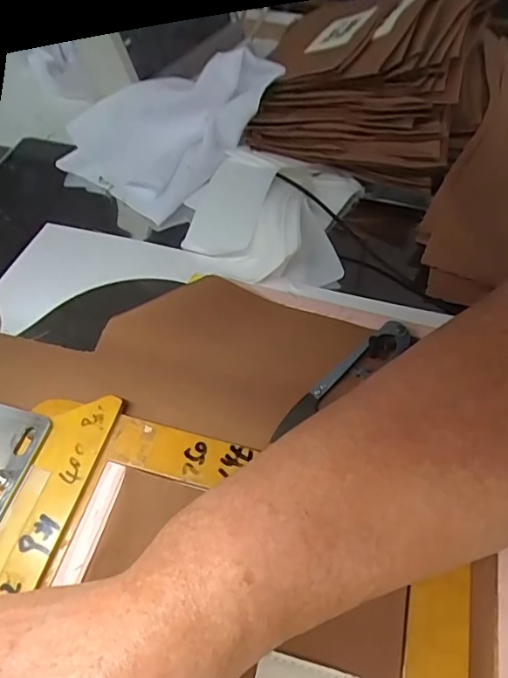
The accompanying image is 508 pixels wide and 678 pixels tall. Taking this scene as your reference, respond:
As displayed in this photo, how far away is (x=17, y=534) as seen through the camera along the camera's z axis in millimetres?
222

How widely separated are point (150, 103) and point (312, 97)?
0.387 ft

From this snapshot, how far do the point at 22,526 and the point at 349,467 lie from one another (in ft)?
0.486

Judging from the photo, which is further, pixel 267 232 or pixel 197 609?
pixel 267 232

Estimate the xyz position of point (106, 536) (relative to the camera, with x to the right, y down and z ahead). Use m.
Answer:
(-0.068, 0.091, 0.229)

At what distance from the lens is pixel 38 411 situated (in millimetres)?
258

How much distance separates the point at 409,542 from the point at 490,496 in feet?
0.119

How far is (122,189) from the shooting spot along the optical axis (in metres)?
0.365

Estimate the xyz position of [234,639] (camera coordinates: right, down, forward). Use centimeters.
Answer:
(-0.6, 9.8, 16.4)

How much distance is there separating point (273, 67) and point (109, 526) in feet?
1.108

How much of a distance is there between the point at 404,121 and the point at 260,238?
13.3 cm

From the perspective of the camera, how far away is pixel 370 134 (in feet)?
1.163

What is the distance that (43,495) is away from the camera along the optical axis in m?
0.231

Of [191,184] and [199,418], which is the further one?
[191,184]

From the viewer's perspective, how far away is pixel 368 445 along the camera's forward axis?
195mm

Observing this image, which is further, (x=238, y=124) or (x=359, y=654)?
(x=238, y=124)

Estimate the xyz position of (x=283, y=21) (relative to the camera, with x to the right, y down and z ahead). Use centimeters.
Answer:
(3.1, -33.6, 52.9)

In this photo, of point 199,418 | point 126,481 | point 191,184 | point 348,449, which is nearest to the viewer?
point 348,449

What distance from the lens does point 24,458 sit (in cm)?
23.8

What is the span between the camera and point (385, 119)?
346mm

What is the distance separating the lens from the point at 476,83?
15.68 inches

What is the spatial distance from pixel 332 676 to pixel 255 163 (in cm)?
30.3

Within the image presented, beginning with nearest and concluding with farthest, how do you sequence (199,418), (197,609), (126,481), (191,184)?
(197,609), (126,481), (199,418), (191,184)
